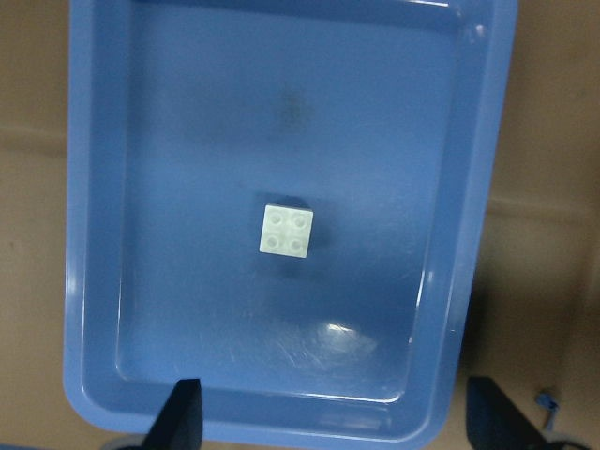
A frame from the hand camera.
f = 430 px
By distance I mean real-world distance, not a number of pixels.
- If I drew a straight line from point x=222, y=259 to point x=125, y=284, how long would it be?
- 8.0 centimetres.
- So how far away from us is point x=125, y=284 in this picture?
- 34.3 centimetres.
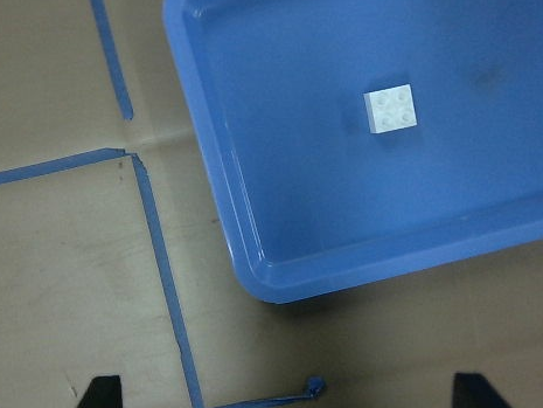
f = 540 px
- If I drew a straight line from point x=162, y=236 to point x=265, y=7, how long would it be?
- 20.3 centimetres.
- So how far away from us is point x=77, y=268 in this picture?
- 45.2 centimetres.
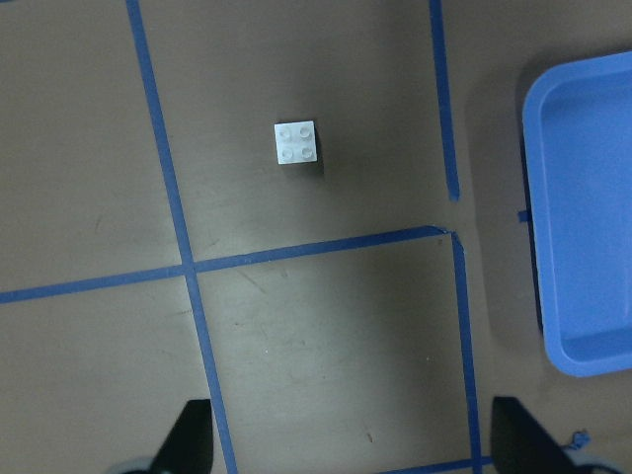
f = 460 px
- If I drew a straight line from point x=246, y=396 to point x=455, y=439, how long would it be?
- 19.0 centimetres.
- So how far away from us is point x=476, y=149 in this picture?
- 35.9 centimetres.
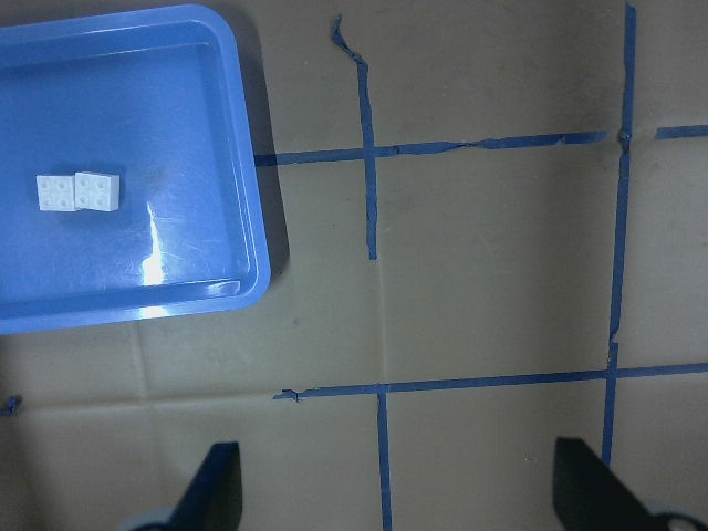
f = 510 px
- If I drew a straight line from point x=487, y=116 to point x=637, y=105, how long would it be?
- 13.8 centimetres.
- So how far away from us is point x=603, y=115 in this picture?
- 47.1 centimetres.
